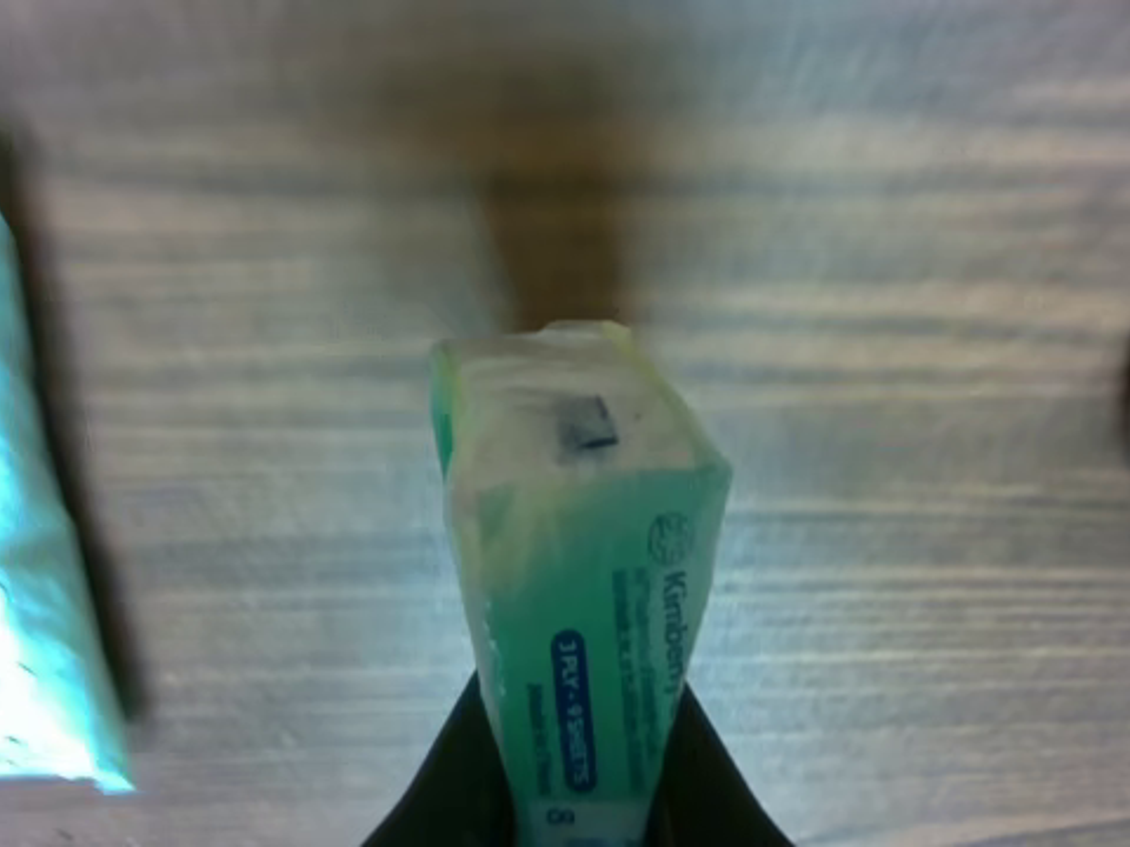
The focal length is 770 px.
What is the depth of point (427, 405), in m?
0.133
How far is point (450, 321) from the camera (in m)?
0.127
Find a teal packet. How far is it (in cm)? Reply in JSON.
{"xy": [589, 474], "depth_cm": 5.9}
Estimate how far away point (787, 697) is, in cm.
16.4
